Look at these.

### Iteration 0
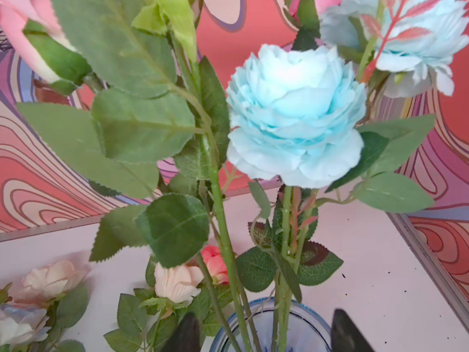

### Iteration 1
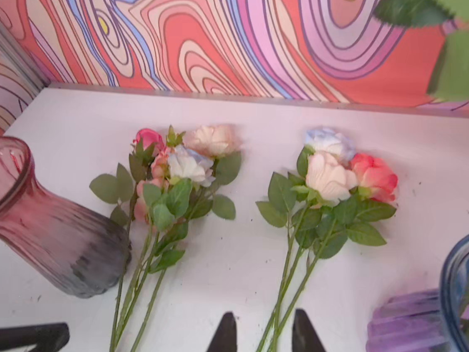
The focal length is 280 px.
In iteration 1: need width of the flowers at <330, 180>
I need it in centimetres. 5.0
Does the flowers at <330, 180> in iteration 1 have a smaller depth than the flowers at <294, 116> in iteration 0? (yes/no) no
